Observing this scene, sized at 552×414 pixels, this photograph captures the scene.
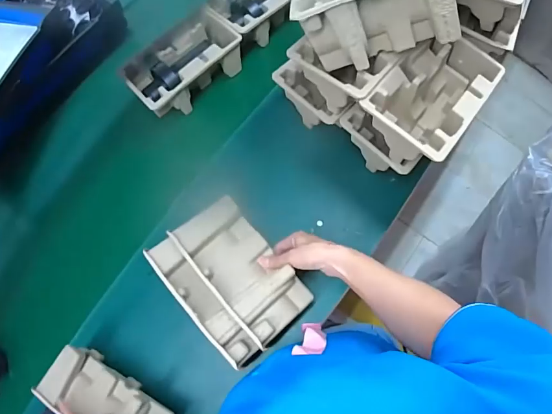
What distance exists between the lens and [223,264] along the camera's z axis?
23.04 inches

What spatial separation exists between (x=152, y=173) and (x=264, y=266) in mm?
365

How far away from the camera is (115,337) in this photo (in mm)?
666

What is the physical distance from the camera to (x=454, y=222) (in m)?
1.417

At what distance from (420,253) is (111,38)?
121.4cm

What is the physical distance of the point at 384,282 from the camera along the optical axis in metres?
0.463

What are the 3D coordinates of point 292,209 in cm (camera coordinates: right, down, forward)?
(3.0, 0.5, 74.7)

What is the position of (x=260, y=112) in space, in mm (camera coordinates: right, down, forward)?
(-33, -191, 792)

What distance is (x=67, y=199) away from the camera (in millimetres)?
785

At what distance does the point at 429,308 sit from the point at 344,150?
39.4cm

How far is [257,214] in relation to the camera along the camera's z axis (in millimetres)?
764

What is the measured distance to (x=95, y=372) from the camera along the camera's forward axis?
1.847ft

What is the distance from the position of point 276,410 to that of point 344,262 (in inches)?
11.06

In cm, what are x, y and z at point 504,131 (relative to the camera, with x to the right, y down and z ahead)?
(101.1, -32.5, 152.9)

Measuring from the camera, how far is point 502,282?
0.763m

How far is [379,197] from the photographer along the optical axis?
0.707m

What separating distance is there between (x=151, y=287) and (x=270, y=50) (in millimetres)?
555
